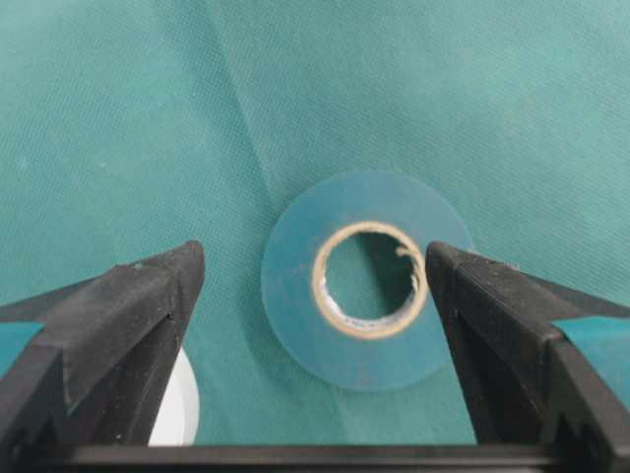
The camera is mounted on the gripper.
Find the real distance, not the image one, between the spot at pixel column 91, row 360 and the teal-green tape roll at column 369, row 349. It may not be in the frame, in which case answer "N/A".
=> It comes to 137 millimeters.
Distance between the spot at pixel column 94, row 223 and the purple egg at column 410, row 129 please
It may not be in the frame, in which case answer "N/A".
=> N/A
How far does the spot at pixel column 237, row 123 lie from the point of view of this shot?
=> I'd estimate 233 millimeters.
Work out how far the spot at pixel column 322, row 47 is from the camera's viewpoint.
=> It's about 231 millimeters away.
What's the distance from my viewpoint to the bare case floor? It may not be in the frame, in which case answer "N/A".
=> N/A
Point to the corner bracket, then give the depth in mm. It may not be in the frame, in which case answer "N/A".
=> N/A
